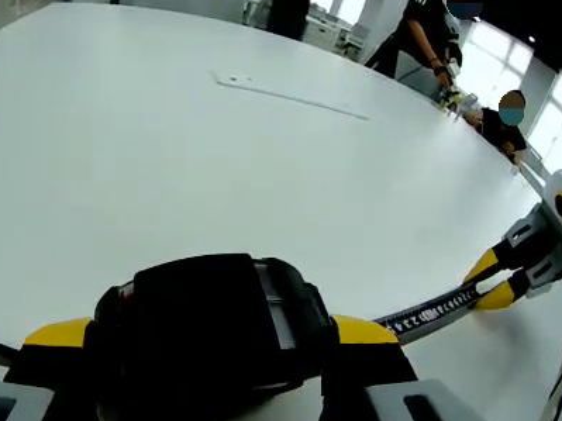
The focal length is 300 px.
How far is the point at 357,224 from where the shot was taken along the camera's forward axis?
0.28m

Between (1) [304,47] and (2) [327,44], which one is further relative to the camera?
(2) [327,44]

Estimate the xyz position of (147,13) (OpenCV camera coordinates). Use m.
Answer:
(-0.366, -0.576, 0.660)

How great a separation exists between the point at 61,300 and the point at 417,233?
1.119 feet

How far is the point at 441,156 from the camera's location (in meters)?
0.61

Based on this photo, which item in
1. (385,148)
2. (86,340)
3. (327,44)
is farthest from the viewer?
(327,44)

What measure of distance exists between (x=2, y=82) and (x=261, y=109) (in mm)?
357

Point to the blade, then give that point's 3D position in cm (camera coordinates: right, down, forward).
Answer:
(433, 311), at (13.2, 8.6, 21.9)

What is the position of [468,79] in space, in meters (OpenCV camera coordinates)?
(3.706, -2.295, 4.430)

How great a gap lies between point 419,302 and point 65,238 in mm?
283

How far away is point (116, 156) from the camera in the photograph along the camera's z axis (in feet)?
0.71

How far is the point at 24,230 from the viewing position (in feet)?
0.44

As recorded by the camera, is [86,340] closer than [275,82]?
Yes

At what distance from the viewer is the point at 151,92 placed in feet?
1.04

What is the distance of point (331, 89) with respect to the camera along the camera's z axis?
619 millimetres

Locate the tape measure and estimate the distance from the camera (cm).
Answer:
[207,309], 7.5 cm

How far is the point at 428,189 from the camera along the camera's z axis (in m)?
0.43

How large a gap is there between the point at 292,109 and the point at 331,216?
0.22 m

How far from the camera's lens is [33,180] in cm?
16.1
